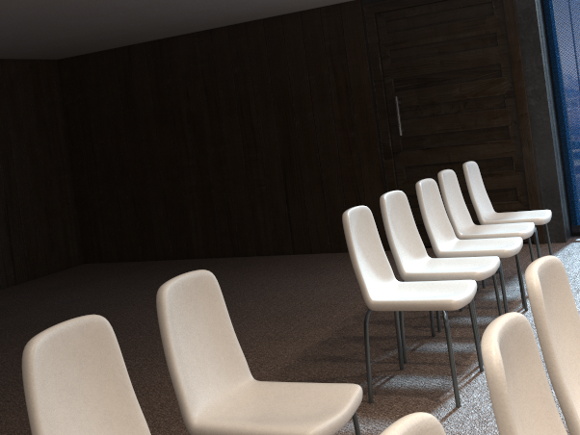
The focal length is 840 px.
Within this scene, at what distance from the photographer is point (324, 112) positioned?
27.6 feet

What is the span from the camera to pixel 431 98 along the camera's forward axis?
7.97m

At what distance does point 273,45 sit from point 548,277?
21.2ft

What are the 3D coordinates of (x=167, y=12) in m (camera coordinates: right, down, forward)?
(-1.07, -1.80, 7.20)

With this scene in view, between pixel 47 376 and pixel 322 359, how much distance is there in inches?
112

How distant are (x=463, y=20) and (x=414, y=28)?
47cm

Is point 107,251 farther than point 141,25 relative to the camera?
Yes

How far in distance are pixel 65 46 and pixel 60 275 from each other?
2.54 metres

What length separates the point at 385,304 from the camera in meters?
4.05

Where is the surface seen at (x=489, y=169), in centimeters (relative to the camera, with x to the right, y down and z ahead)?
(183, -45, 787)

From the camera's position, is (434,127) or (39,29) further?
(434,127)

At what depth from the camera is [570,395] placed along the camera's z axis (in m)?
2.36

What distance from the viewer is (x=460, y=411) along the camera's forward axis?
389 centimetres

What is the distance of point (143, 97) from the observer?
367 inches

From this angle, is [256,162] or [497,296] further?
[256,162]

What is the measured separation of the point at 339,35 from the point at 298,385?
19.0 feet

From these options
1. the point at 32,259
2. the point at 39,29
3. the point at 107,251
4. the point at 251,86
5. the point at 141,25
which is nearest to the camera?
the point at 39,29

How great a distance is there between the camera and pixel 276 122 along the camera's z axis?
8662mm

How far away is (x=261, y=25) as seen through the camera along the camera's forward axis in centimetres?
856

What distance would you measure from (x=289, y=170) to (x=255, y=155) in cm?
41

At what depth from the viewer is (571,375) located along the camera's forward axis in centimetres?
244

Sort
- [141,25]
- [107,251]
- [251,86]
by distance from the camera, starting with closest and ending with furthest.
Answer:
[141,25]
[251,86]
[107,251]

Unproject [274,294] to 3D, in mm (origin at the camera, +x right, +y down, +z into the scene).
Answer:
(-133, 616, 6901)
